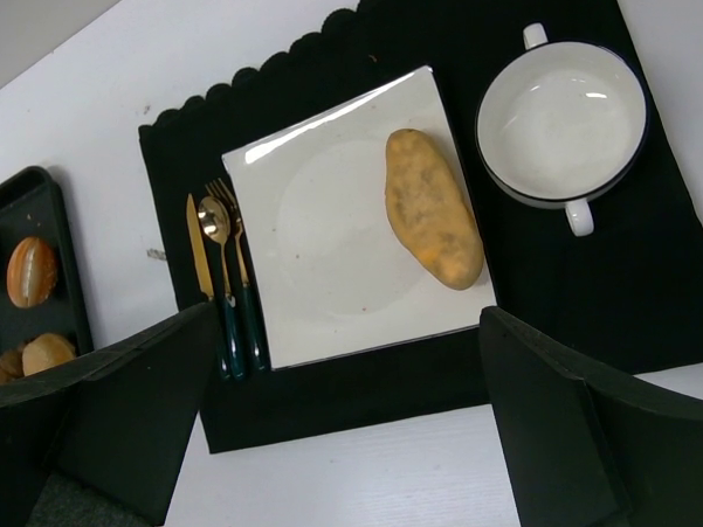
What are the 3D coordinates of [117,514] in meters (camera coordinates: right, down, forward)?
(-0.048, 0.051, 0.095)

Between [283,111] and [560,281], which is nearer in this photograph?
[560,281]

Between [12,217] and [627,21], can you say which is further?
[12,217]

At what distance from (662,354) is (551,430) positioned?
0.919 feet

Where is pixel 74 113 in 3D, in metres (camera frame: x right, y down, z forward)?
(-0.348, -0.188, 0.576)

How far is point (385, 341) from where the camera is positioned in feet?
1.26

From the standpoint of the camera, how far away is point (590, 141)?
0.32 m

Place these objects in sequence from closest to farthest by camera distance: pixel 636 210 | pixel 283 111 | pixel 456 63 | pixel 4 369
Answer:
1. pixel 636 210
2. pixel 456 63
3. pixel 283 111
4. pixel 4 369

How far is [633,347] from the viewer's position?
0.32 m

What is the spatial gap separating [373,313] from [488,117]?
0.18m

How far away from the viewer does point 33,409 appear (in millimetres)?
71

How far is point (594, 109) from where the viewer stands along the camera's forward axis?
31.1 centimetres

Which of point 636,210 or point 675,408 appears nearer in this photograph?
point 675,408

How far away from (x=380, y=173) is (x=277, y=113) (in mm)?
125

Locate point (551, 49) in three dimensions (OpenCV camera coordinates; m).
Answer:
(0.135, -0.145, 0.302)

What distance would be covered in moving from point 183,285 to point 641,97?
1.423ft

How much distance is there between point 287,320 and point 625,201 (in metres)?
0.29

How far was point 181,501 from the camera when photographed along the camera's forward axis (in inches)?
19.64

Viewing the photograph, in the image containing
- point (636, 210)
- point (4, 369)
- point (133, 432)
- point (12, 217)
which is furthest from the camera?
point (12, 217)

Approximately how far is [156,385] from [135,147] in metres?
0.49

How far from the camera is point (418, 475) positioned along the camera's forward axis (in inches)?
15.36

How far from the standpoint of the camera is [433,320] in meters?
0.36

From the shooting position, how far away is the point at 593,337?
32.6cm
